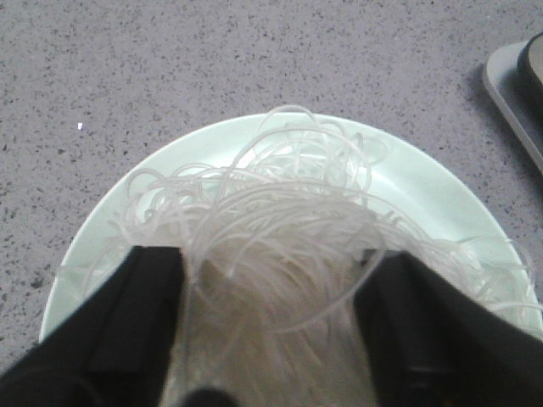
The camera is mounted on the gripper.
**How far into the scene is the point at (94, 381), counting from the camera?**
The distance between the lens and the point at (94, 381) is 7.0 centimeters.

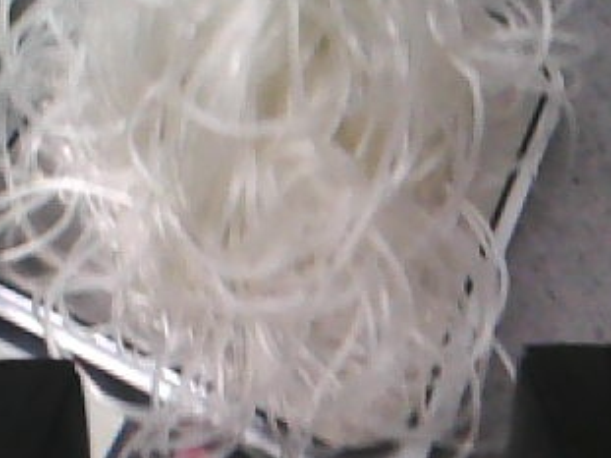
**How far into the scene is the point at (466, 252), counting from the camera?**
The distance between the lens and the point at (466, 252) is 27.6 centimeters.

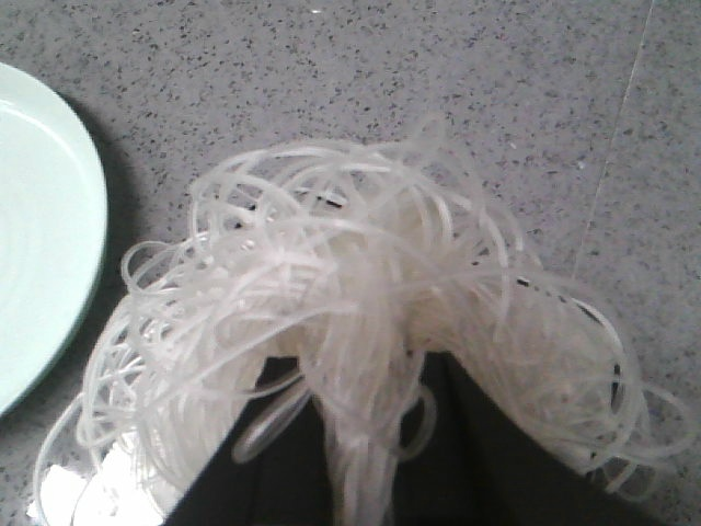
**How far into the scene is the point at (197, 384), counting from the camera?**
The distance between the lens and the point at (197, 384) is 11.6 centimeters.

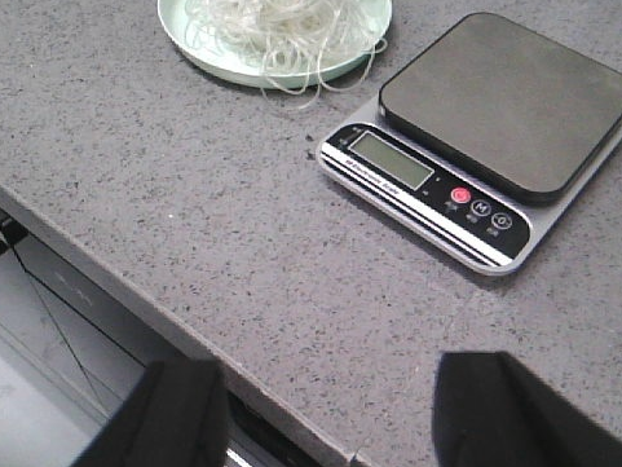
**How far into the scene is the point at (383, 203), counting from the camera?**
The distance between the lens and the point at (383, 203) is 38.9 centimeters.

